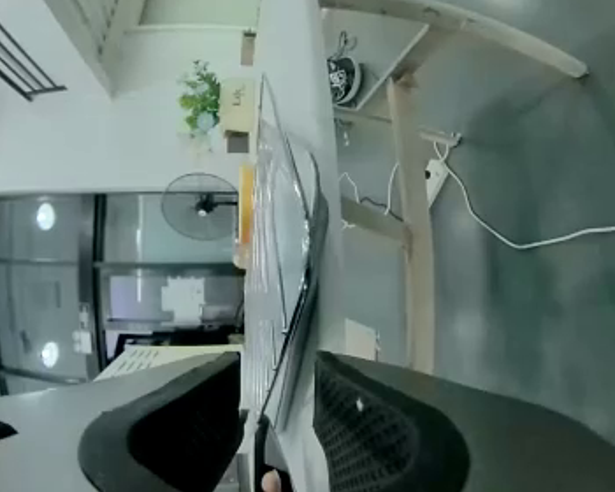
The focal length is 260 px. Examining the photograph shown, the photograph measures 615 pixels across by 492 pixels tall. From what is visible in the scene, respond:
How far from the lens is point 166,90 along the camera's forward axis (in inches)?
102.42

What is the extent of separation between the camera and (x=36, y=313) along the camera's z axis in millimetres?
2376

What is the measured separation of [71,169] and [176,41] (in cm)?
213.1

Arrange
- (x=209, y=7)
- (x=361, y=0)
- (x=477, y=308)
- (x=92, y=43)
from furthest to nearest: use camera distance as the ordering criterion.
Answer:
(x=209, y=7)
(x=92, y=43)
(x=477, y=308)
(x=361, y=0)

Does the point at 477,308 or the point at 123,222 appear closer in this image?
the point at 477,308

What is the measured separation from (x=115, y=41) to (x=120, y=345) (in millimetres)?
3963

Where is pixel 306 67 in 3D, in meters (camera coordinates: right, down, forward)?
(0.002, -0.118, 0.155)

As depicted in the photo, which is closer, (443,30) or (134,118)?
(443,30)

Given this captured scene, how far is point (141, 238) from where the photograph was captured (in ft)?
9.149

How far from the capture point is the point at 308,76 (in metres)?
0.154

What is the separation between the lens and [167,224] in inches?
113.13

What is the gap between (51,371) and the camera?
2.405 m

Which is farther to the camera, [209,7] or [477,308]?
[209,7]

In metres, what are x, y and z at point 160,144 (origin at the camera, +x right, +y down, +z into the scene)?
(-1.659, -1.151, 2.612)

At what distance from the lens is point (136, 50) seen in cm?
247.1

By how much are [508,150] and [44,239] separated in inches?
169.66

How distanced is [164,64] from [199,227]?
2.156 meters

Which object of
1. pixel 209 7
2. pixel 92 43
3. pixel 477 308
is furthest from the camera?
pixel 209 7

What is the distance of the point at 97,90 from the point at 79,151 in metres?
0.759

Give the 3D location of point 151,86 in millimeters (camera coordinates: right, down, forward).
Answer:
(-1849, -1928, 2551)

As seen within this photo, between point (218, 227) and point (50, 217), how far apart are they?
2296 mm

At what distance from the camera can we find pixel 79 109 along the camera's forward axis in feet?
7.518

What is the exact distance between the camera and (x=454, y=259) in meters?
0.908
